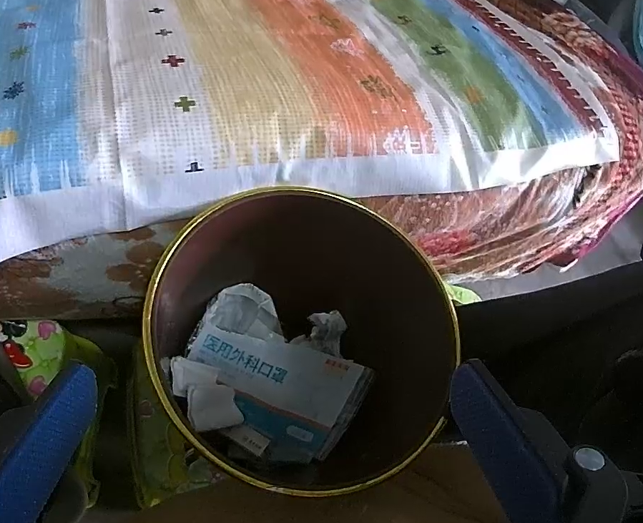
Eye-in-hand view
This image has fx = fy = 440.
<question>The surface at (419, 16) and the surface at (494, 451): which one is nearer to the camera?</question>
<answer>The surface at (494, 451) is nearer.</answer>
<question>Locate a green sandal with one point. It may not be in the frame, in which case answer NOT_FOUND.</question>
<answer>NOT_FOUND</answer>
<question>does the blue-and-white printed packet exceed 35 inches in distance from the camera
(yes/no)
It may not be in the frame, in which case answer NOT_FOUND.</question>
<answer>No.</answer>
